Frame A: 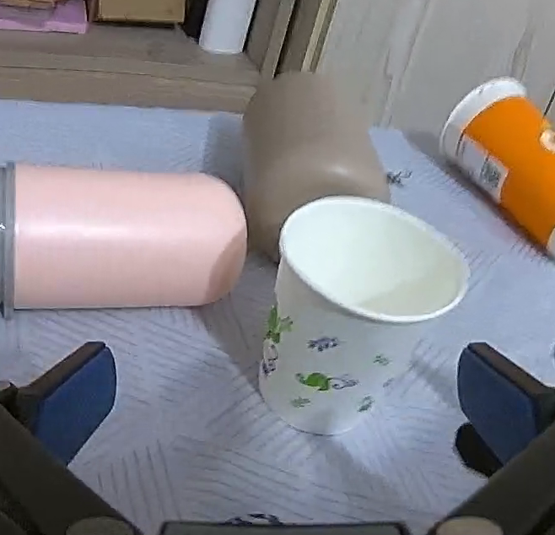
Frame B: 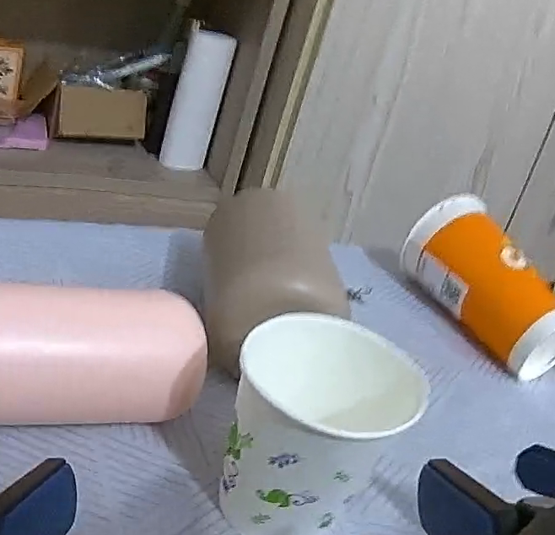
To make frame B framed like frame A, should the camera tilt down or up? down
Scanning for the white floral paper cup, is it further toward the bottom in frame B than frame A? yes
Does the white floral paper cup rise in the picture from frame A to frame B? no
